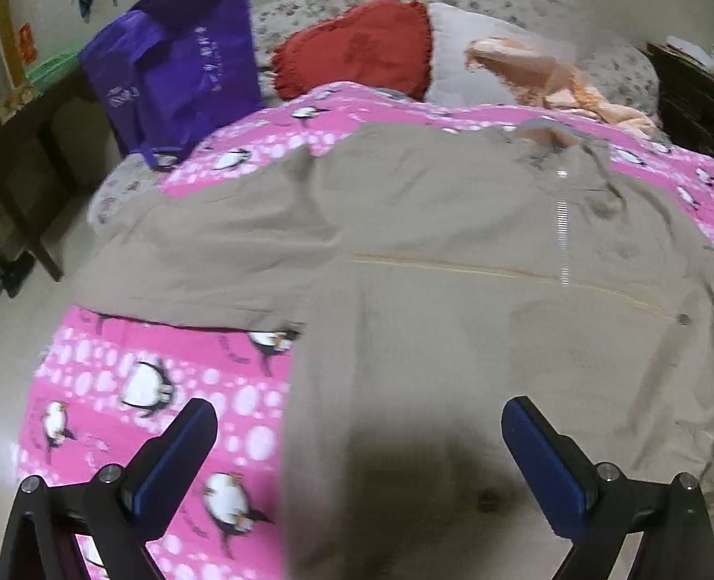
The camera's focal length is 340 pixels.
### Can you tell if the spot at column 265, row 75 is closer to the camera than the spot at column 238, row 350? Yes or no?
No

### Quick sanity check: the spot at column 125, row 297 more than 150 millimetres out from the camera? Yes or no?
Yes

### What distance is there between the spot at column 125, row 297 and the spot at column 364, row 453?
Approx. 252 millimetres

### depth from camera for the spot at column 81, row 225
Approx. 1330 millimetres

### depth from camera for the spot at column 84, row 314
Approx. 264 millimetres

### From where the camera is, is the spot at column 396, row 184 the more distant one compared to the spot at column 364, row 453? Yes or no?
Yes

